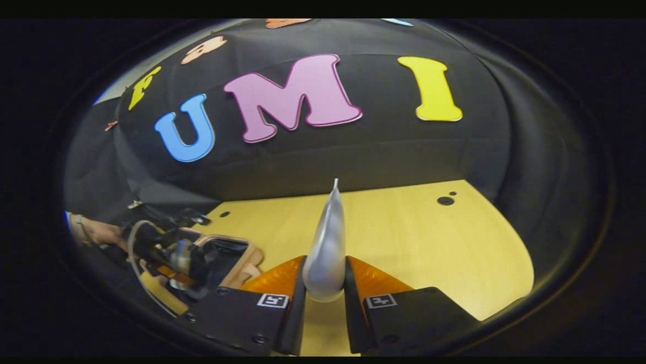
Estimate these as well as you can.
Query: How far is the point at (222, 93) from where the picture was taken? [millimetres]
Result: 406 millimetres
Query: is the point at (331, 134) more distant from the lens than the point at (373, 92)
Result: Yes
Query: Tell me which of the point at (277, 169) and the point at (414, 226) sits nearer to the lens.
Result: The point at (414, 226)
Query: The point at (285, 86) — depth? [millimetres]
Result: 406 millimetres
